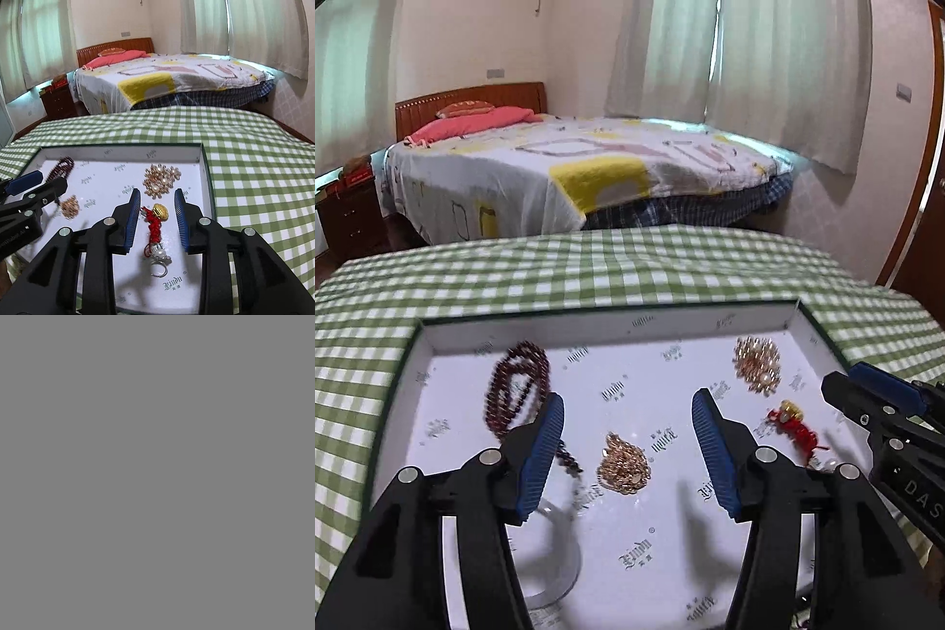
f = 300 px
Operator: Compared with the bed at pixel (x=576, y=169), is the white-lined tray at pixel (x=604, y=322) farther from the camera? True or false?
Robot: False
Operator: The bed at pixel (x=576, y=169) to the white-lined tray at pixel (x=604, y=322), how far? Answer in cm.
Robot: I get 34.1 cm.
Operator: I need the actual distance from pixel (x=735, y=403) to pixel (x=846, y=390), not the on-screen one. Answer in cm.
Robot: Close to 8.9 cm.
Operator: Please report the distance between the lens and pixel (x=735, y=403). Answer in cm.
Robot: Pixel (x=735, y=403) sits about 20.0 cm away.
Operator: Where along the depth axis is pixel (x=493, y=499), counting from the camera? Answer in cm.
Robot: 5.9 cm from the camera.
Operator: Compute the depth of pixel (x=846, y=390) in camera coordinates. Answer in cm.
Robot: Depth: 12.5 cm.
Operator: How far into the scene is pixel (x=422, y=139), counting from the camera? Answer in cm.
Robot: Depth: 124.9 cm.
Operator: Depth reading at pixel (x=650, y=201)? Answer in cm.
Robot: I'd estimate 58.7 cm.
